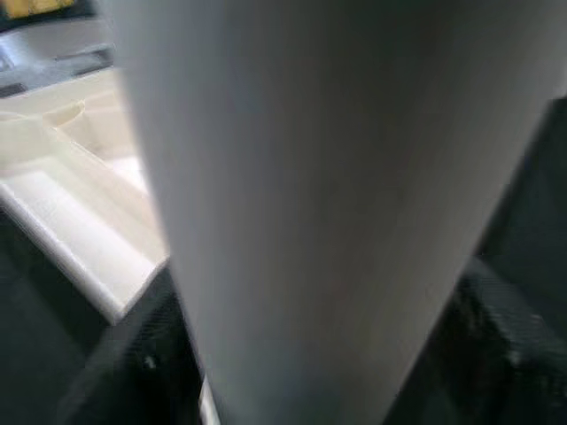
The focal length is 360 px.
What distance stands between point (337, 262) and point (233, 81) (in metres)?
0.027

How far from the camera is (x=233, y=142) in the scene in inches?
1.67

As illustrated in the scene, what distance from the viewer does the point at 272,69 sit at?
37 mm

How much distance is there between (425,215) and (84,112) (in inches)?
11.71

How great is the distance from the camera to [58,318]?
0.659ft

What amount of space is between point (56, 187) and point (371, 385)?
0.252 metres

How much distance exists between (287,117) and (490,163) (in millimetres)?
26

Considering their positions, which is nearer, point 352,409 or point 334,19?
point 334,19

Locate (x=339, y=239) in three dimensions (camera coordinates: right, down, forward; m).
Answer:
(0.008, 0.004, 0.048)

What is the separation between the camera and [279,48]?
0.036m

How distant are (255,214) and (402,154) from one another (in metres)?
0.020

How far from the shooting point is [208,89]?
0.040 metres

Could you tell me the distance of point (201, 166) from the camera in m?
0.046

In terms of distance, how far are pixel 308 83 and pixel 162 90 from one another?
1.8 cm

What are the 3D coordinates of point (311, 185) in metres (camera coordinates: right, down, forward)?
(0.003, -0.003, 0.044)

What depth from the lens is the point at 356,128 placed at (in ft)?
0.131

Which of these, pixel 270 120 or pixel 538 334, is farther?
pixel 538 334

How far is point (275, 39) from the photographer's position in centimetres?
3.5

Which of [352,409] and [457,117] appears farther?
[352,409]

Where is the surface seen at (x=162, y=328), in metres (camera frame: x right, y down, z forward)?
(-0.021, 0.021, 0.063)

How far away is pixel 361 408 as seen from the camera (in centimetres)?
6.5
